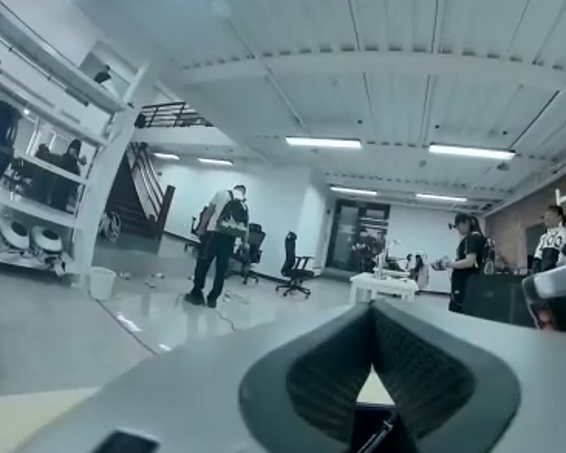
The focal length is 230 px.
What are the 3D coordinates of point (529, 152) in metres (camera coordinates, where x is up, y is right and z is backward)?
(1.036, 3.737, -2.146)

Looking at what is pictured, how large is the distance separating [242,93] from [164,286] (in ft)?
9.496

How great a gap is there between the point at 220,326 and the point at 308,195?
3011 millimetres

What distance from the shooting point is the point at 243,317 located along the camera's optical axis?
116.35 inches

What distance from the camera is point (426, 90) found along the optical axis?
6.367 ft

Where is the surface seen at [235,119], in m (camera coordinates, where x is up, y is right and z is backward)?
(1.871, -0.932, -4.084)

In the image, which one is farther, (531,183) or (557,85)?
(531,183)

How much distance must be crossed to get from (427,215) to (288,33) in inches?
159.39

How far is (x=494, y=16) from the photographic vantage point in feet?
2.635

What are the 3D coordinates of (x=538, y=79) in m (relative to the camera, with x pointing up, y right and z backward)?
(1.259, 2.164, -0.953)

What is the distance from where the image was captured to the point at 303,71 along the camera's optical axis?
214.6 cm

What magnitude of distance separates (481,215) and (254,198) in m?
4.980

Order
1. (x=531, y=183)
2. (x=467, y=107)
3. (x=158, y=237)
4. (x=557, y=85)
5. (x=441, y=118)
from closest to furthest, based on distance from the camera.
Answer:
1. (x=557, y=85)
2. (x=467, y=107)
3. (x=441, y=118)
4. (x=531, y=183)
5. (x=158, y=237)

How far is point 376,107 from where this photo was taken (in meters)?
2.580

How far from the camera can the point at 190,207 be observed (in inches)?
216.81

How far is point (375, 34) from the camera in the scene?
1.520m

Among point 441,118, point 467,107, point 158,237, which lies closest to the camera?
point 467,107

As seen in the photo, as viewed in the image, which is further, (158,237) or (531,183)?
(158,237)

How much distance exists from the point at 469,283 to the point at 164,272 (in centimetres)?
408.6

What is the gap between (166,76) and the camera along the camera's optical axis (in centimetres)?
283.6

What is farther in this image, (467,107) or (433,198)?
(433,198)

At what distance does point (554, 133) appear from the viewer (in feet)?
5.040

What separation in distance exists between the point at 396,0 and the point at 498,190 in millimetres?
4402
